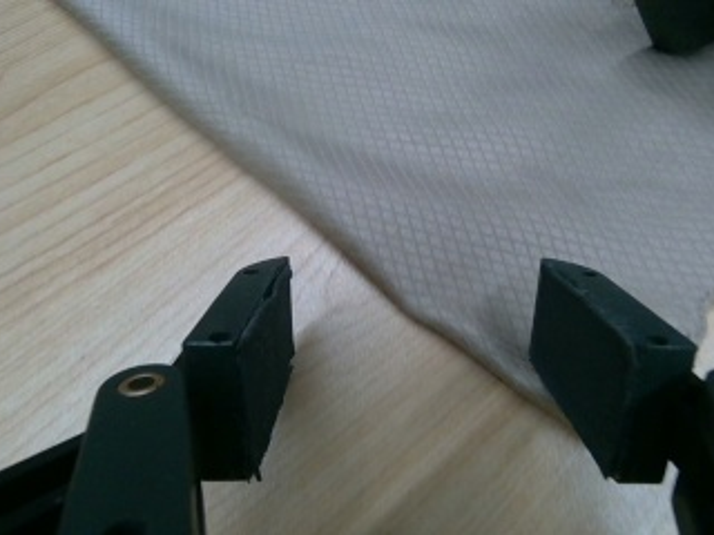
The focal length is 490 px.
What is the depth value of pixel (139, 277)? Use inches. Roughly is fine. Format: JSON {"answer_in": 5}
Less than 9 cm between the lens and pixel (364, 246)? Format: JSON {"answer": false}
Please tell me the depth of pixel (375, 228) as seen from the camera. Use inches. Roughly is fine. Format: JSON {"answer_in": 5}
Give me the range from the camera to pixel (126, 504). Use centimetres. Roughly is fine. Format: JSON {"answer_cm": 5}
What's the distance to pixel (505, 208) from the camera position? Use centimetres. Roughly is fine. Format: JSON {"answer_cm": 12}
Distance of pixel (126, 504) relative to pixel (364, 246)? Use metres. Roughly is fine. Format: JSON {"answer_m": 0.08}
